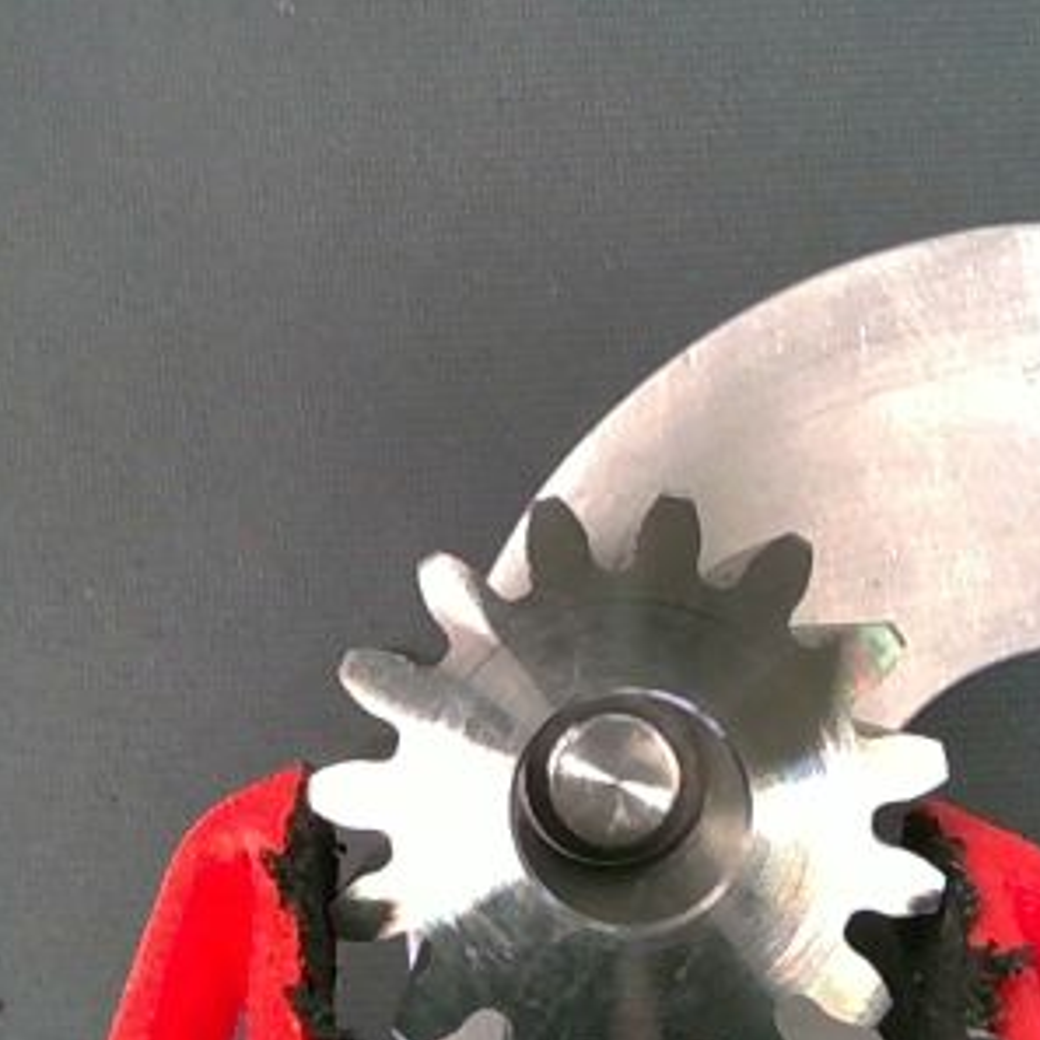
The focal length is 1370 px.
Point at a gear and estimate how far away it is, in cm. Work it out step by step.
Location: (628, 793)
Edge pixels: (400, 934), (848, 703)
Size in the image = sqrt((848 - 400)**2 + (934 - 703)**2) = 504 px
Real size ~ 3.2 cm
Depth = focal length * real size / size in the image = 1370 * 3.2 / 504 = 8.7 cm
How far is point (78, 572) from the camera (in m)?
0.141
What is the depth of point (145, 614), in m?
0.141
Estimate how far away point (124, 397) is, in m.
0.142
